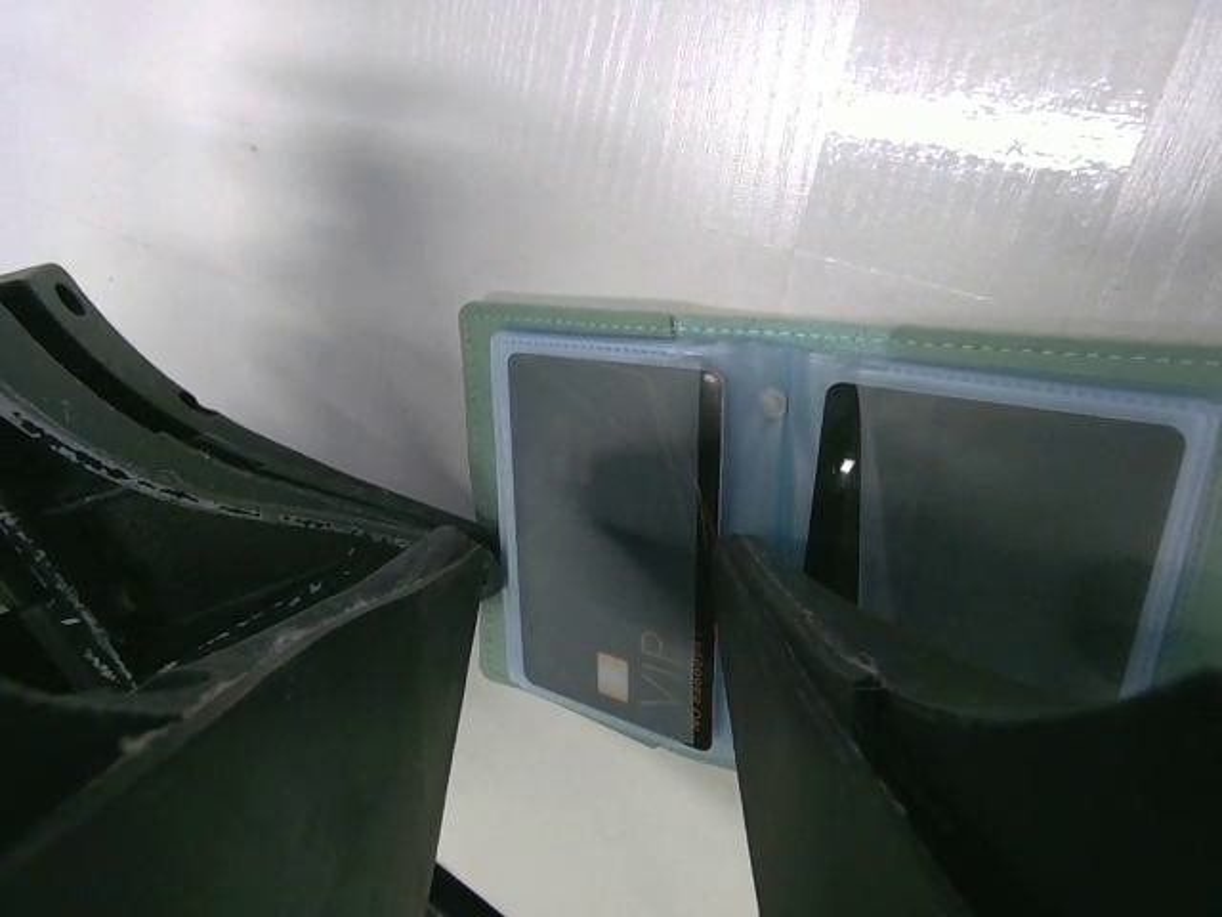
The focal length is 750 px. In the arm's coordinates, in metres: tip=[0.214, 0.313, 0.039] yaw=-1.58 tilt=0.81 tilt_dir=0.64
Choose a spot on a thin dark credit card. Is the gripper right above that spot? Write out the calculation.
Thin dark credit card: at (617, 440)
Going straight down, the gripper lands at: (639, 520)
Offset right in the image ≈ -0.006 m
Offset up in the image ≈ 0.017 m
Image right, in the arm's axes = (cos(yaw), sin(yaw)) = (cos(-1.58), sin(-1.58)) = (-0.009, -1.000)
Image up, in the arm's axes = (-sin(yaw), cos(yaw)) = (1.000, -0.009)
Move = offset right * image right + offset up * image up = -0.006 * (-0.009, -1.000) + 0.017 * (1.000, -0.009) = (0.017, 0.006) m
Goal = tip + move = (0.214, 0.313) + (0.017, 0.006) = (0.231, 0.319) m
Length of the move = sqrt(0.017^2 + 0.006^2) = 0.018 m
Lined up (within 0.02 m)? 0.018 < 0.02, so yes
